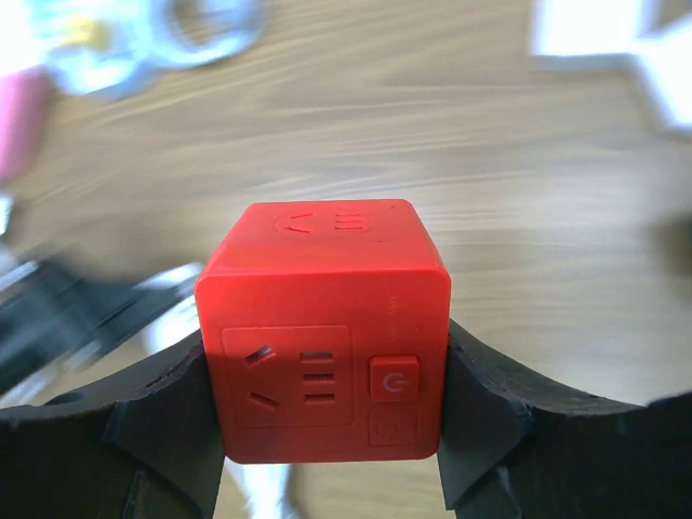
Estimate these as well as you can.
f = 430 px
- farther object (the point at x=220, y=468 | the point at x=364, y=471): The point at x=364, y=471.
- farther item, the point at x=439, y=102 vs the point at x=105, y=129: The point at x=105, y=129.
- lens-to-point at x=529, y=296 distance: 12.3 in.
